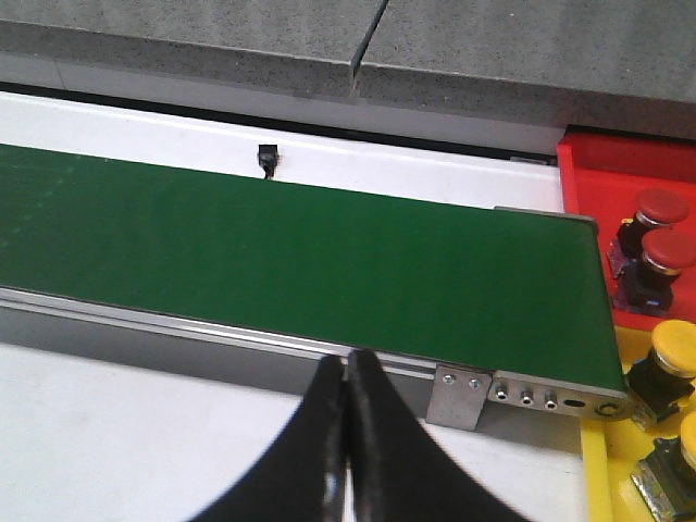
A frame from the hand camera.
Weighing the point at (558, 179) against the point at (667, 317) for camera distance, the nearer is the point at (667, 317).
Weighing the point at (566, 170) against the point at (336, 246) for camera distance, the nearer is the point at (336, 246).
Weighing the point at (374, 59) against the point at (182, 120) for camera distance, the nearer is the point at (374, 59).
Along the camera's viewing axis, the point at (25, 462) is 35 centimetres out.
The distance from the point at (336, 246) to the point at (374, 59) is 25 centimetres.
